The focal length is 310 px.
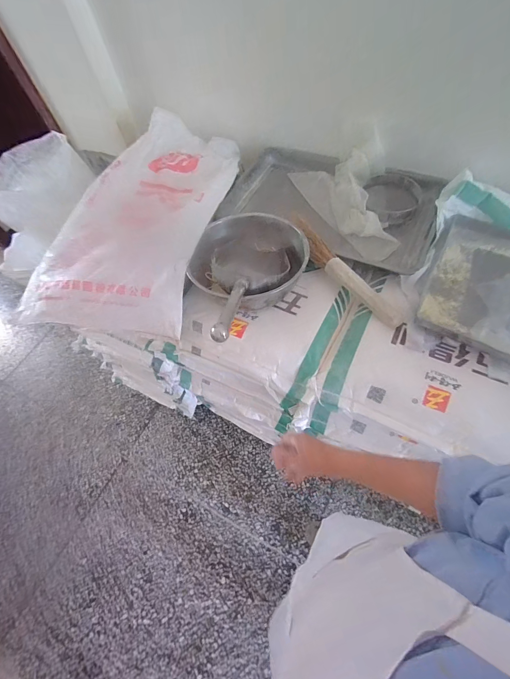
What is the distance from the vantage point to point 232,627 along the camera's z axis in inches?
42.47

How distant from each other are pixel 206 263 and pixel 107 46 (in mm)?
995

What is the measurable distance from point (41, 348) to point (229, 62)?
1.77m

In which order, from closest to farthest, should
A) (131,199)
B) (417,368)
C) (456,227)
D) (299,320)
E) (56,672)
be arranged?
(417,368)
(299,320)
(456,227)
(131,199)
(56,672)

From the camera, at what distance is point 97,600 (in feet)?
3.85

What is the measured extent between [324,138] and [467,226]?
0.52 m

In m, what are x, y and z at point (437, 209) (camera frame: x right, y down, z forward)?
(0.487, -0.343, 0.826)

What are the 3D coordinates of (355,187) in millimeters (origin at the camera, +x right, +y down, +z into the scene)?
(288, -432, 896)

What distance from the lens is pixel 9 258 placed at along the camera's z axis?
3.927 feet

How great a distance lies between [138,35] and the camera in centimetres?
112.0

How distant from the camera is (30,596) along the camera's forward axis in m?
1.22

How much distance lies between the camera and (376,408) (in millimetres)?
654

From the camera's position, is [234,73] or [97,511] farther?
[97,511]

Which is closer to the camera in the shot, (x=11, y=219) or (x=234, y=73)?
(x=234, y=73)

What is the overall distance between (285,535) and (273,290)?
3.405 ft

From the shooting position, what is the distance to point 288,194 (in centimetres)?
101.7

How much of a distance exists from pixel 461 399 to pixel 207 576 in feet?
3.81

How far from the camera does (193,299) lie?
2.630ft

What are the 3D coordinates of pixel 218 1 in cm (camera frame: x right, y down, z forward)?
(-11.4, -104.9, 101.2)

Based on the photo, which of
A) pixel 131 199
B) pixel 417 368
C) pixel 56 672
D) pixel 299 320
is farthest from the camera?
pixel 56 672

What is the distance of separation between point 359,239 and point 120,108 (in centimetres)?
112.4

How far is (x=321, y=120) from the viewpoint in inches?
39.37
